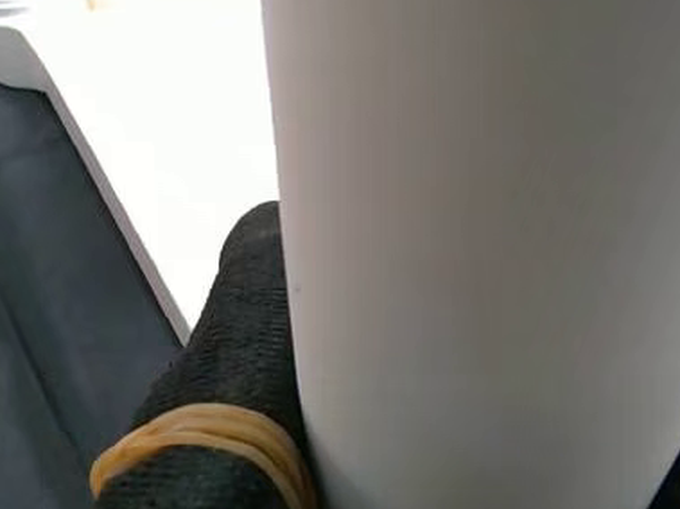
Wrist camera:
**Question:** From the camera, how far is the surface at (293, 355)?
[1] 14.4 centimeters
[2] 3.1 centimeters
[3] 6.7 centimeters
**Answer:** 3

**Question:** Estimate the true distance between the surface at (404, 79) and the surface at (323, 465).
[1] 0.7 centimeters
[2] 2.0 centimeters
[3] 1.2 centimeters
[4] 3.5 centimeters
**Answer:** 4

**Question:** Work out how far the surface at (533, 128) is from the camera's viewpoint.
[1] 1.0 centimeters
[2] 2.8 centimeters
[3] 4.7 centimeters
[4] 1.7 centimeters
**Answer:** 3

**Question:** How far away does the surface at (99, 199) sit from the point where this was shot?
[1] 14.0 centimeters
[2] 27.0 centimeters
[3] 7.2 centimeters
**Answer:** 2

